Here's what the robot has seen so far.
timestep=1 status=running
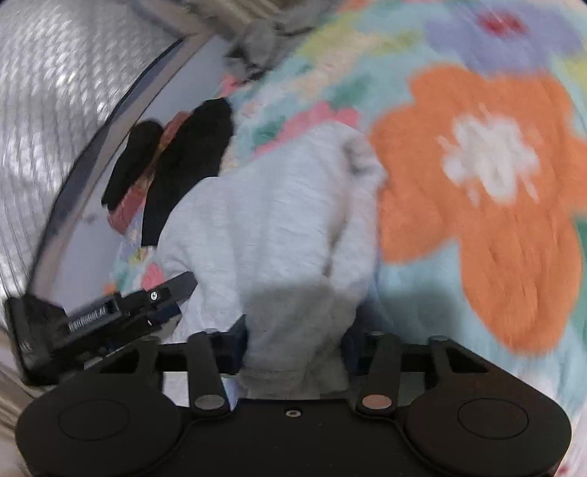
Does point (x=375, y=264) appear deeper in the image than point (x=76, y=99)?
no

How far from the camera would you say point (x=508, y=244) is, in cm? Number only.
9.7

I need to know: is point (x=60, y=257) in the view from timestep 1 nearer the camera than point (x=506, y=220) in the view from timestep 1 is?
no

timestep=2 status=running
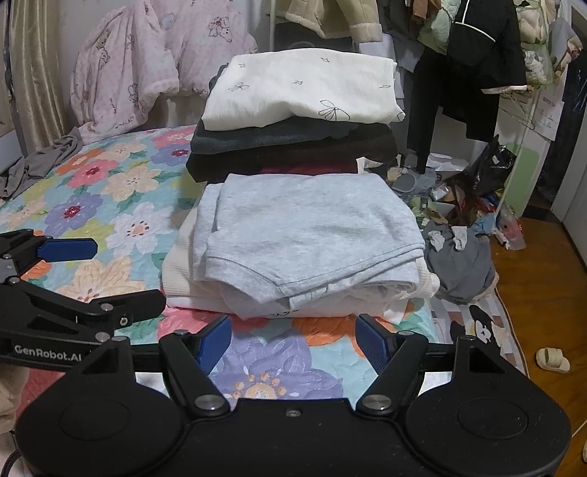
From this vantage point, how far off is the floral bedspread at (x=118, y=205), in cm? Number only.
49.1

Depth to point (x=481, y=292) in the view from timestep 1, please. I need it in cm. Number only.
9.8

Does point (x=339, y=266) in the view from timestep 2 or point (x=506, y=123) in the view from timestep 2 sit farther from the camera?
point (x=506, y=123) in the view from timestep 2

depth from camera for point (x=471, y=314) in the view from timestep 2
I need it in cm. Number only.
100.7

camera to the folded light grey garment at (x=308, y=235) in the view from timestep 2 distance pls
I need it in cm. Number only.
23.1

